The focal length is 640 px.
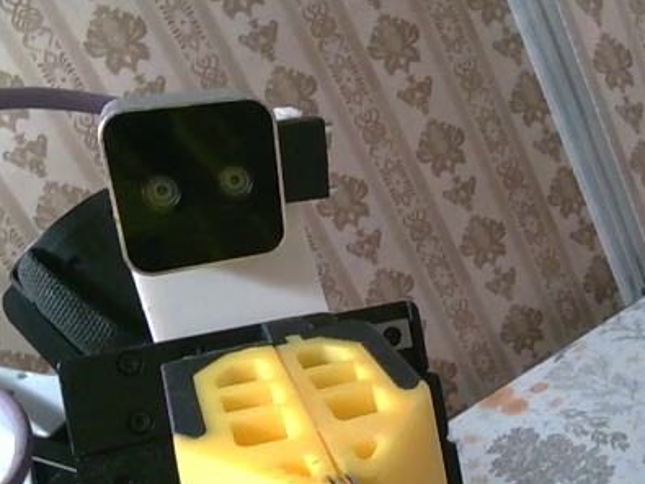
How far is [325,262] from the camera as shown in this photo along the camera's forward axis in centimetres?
79.0

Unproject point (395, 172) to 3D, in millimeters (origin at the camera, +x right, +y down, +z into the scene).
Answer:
(92, -85, 796)

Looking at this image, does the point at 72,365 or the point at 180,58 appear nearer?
the point at 72,365

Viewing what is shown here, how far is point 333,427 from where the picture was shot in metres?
0.12

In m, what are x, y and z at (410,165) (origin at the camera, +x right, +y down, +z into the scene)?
(0.111, -0.094, 0.798)

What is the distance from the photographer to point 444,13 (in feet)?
2.58

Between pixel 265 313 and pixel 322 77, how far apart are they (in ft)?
2.04

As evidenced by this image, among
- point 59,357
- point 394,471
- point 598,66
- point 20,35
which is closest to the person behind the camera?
point 394,471

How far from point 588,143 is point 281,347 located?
0.77 metres

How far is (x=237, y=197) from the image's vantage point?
0.17 meters

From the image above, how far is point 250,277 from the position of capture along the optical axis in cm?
17.7

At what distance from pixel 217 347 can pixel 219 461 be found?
6.2cm

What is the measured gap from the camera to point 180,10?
0.73 m

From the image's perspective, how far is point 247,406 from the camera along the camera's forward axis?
0.13m

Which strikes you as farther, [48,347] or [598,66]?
[598,66]

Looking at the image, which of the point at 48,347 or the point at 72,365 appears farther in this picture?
the point at 48,347

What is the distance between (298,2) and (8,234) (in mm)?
413

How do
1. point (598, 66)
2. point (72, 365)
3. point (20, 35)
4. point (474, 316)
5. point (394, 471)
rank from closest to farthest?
point (394, 471), point (72, 365), point (20, 35), point (598, 66), point (474, 316)

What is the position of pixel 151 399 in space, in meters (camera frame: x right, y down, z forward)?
(-0.043, 0.040, 0.163)

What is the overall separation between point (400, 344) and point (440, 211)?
0.64m

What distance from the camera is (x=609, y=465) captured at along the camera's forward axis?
1.834ft

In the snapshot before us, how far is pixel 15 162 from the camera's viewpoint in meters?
0.71

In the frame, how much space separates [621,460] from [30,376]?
1.646 feet
